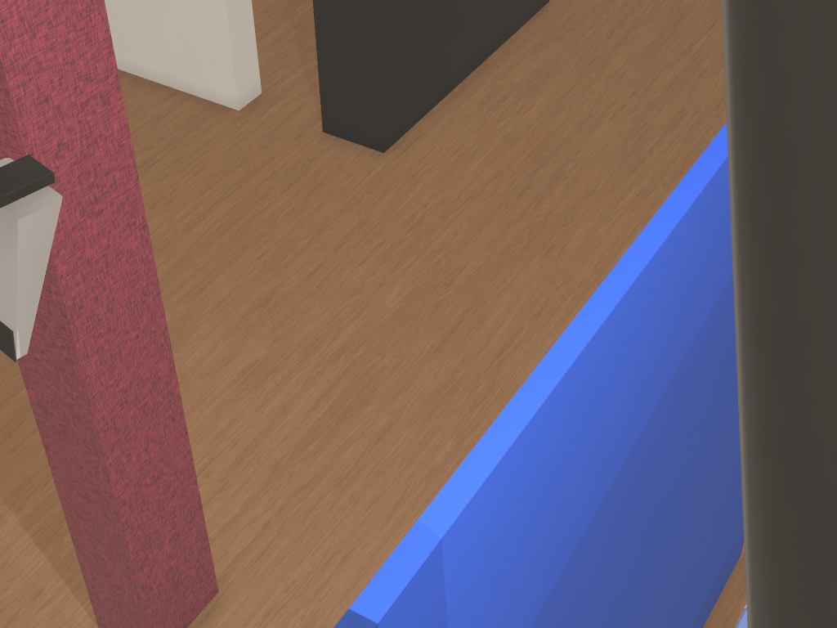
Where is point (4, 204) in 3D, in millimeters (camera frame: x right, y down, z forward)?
(-173, -46, 542)

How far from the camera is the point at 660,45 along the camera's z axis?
10.657ft

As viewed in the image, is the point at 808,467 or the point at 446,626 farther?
the point at 446,626

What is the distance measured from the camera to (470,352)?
242.2 centimetres

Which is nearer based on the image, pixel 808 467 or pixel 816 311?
pixel 816 311

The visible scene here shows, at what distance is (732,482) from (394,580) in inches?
41.55

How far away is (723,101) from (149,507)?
6.072 feet

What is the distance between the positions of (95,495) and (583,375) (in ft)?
3.181

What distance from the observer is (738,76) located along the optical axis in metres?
0.315

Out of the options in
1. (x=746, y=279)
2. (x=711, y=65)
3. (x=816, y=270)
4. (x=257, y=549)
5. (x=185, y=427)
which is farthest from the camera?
(x=711, y=65)

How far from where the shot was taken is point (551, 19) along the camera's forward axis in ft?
11.008

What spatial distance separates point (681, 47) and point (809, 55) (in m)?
3.063

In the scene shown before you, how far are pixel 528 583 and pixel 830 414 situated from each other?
0.668 meters

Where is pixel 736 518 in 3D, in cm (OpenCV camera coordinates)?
(46.0, 29.6, 187.4)

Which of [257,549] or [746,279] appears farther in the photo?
[257,549]

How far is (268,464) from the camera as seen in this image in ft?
7.284

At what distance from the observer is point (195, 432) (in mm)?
2277

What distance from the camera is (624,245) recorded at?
265.2cm

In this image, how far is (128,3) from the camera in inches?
119.34

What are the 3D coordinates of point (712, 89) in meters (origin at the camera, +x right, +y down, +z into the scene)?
(0.701, -0.535, 3.091)

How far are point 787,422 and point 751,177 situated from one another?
7.7cm

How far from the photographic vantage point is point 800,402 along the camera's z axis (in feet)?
1.167

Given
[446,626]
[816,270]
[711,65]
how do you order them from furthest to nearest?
[711,65], [446,626], [816,270]
